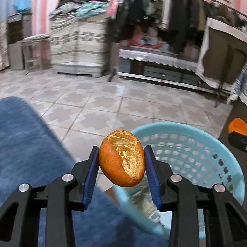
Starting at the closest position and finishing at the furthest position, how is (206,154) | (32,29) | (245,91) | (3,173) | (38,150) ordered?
(3,173)
(38,150)
(206,154)
(245,91)
(32,29)

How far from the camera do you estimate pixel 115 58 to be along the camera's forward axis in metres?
1.949

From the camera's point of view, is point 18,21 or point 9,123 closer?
point 9,123

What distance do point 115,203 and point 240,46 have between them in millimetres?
2015

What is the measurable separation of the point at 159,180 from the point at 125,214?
11.9 centimetres

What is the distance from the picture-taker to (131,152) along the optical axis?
106 mm

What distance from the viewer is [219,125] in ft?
4.188

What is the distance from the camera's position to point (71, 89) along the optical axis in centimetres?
153.4

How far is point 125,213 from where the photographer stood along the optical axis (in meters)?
0.163

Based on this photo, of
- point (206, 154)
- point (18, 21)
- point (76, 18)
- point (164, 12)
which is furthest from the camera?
point (18, 21)

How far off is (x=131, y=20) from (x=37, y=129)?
1.692 meters

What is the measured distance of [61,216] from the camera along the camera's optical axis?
5.0 cm

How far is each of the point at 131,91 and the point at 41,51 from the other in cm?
172.7

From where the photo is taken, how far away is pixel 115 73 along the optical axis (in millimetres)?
2047

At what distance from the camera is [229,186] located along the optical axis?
0.226 meters

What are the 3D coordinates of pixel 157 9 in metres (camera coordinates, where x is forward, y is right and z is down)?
(1.257, 0.387, -1.254)

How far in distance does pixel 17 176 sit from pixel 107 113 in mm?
1072

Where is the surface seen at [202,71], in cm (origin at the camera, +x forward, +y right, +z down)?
(146.0, 91.2, -57.7)

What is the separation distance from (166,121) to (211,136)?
0.113 metres

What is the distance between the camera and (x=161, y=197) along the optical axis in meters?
0.068

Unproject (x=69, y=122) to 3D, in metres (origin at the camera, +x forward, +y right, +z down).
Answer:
(1.079, -0.405, -0.005)

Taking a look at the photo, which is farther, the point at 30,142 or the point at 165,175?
the point at 30,142

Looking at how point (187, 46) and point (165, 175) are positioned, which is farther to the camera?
point (187, 46)
